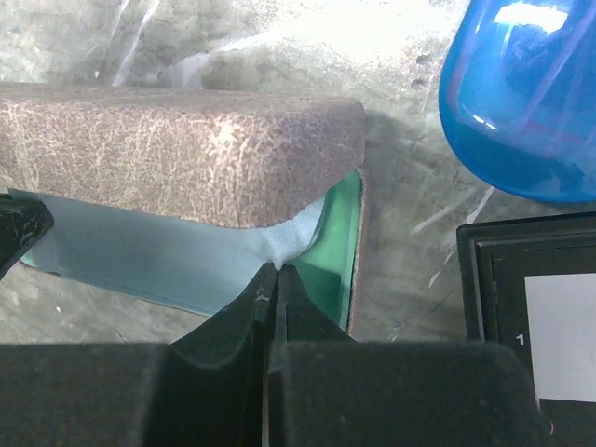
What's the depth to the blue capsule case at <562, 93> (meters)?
0.081
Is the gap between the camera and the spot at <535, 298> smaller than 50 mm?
no
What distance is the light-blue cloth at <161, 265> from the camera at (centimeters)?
17.3
